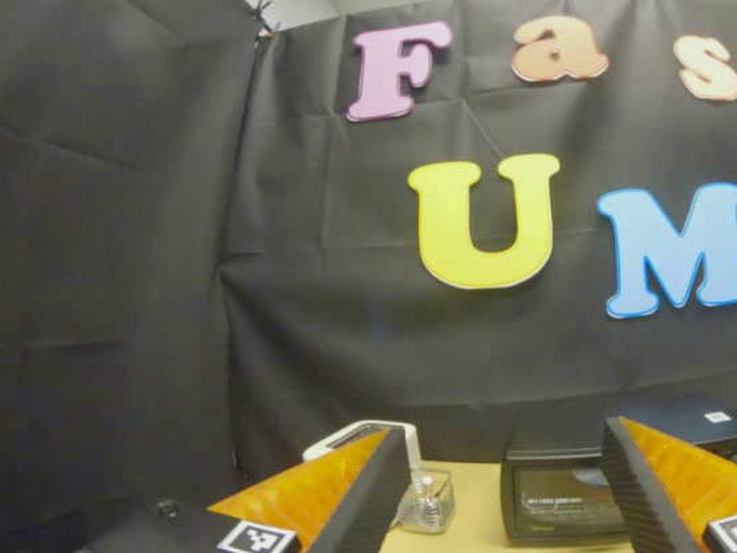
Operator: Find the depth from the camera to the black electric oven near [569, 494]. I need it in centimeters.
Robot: 47.7 cm
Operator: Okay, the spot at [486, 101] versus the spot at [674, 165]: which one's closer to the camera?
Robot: the spot at [674, 165]
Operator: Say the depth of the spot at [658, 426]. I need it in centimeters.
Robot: 49.6 cm
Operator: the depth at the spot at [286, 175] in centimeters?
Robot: 113.9 cm
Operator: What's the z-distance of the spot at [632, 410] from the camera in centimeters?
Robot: 59.6 cm
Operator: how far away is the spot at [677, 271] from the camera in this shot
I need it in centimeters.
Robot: 76.7 cm
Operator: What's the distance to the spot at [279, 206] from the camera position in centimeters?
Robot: 112.0 cm
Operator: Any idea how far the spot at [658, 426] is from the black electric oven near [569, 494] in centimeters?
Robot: 18.0 cm
